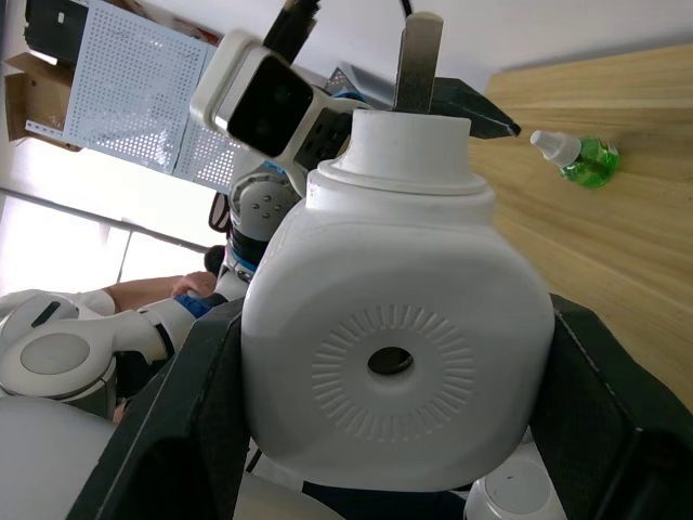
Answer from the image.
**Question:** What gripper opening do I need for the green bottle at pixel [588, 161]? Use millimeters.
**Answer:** 37 millimeters

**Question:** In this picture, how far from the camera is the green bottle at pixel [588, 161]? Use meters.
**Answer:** 0.384 meters

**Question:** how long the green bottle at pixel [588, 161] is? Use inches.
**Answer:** 3.2 inches

